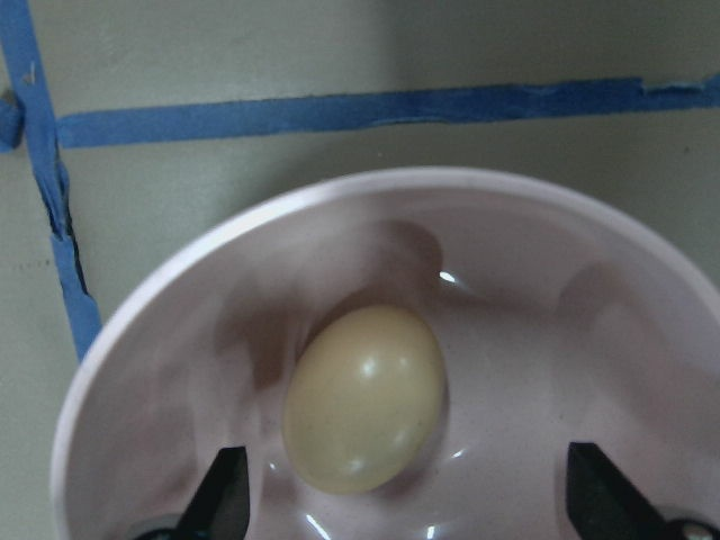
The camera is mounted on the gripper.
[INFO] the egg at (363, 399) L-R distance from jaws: Left: 0.012 meters.
